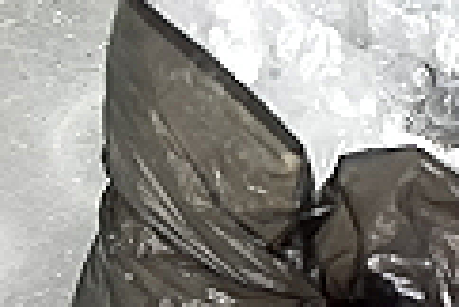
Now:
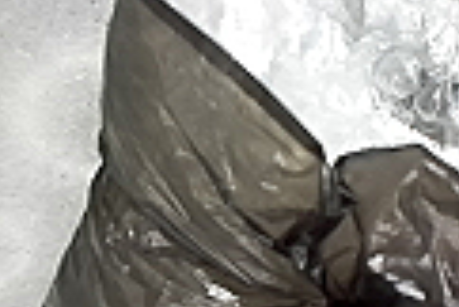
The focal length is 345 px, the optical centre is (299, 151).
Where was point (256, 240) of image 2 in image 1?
moved
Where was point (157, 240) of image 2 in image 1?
moved
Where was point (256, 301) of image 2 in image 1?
moved
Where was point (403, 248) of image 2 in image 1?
moved
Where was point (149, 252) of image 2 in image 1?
moved
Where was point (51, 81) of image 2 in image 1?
[45, 175]
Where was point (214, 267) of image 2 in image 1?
moved
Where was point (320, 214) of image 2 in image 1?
moved
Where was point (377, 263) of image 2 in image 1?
moved
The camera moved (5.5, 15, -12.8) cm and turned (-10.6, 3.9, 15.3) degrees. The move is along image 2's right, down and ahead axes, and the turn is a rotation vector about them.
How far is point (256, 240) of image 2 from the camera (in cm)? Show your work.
Match in image 1: it moved, so can't triangulate
Depth by eye ≈ 12.1 cm
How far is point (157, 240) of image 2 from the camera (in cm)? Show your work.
Match in image 1: it moved, so can't triangulate
Depth by eye ≈ 13.0 cm
